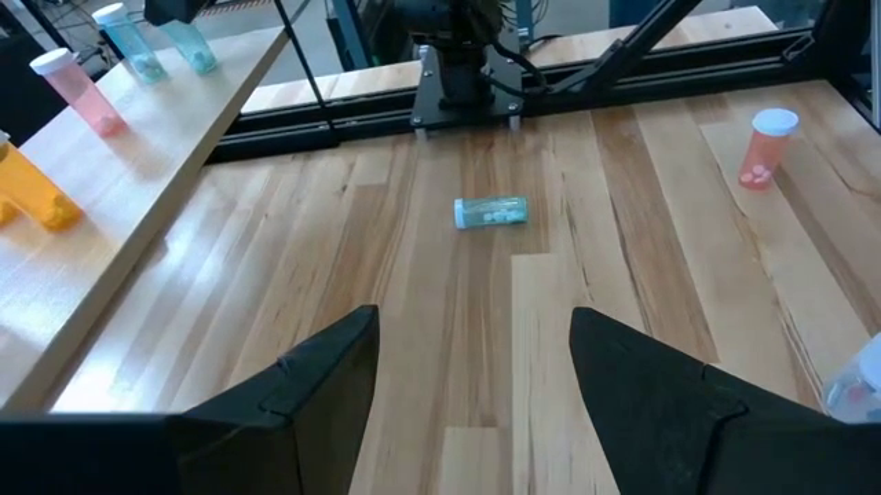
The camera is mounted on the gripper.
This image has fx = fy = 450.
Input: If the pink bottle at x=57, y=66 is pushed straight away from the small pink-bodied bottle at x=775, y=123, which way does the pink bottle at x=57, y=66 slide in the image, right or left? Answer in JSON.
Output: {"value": "left"}
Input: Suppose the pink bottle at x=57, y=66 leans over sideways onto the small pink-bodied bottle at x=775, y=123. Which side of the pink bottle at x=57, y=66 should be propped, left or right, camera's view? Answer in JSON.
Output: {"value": "right"}
